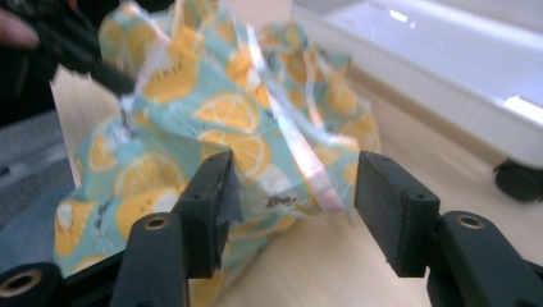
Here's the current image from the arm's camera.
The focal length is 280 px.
i need the depth for the spot at (x=416, y=267)
Use cm. -> Roughly 7.6 cm.
Tell me which of the spot at (x=507, y=55) and the spot at (x=452, y=196) sits nearer to the lens. -> The spot at (x=452, y=196).
Where along the depth axis is the spot at (x=279, y=279), counting from the camera, in cm? -> Roughly 20.3 cm.
Let me know the depth of the spot at (x=415, y=287). Use cm. -> Roughly 19.1 cm.
